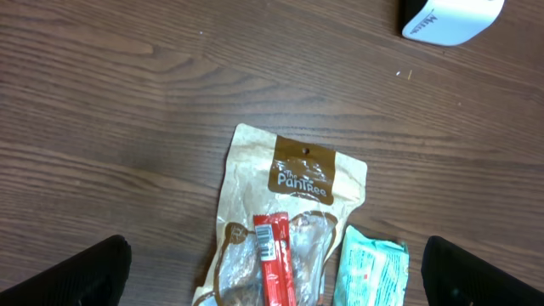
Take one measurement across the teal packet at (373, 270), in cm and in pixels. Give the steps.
Physical span ≈ 7.2 cm
Opposite edges: (340, 265), (407, 277)
Apparent span = sqrt((407 - 340)^2 + (277 - 265)^2) = 68 px
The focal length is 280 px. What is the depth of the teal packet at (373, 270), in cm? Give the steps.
Depth = focal length * physical span / apparent span = 280 * 7.2 / 68 = 29.6 cm
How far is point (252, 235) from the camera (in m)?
0.265
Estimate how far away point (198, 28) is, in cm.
28.1
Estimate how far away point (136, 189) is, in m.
0.263
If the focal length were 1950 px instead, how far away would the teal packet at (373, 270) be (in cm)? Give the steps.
Depth = focal length * physical span / apparent span = 1950 * 7.2 / 68 = 206.5 cm
